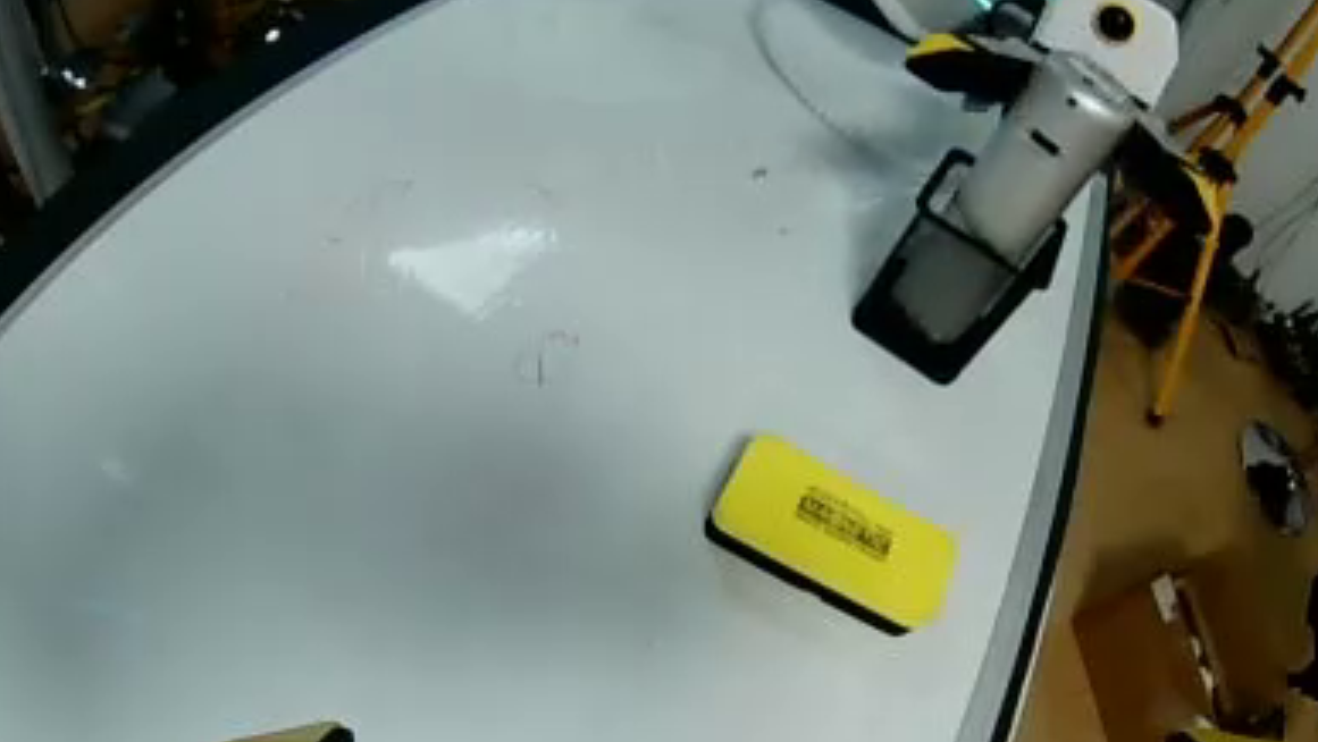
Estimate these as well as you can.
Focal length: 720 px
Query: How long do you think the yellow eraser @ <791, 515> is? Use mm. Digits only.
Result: 110
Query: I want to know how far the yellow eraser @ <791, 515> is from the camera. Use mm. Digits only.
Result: 314
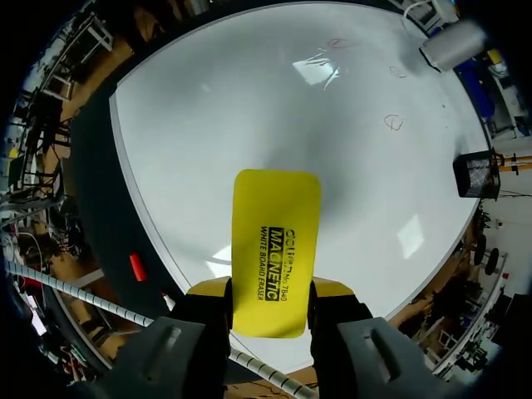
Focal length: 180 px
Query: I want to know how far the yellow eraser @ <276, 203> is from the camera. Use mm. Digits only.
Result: 89
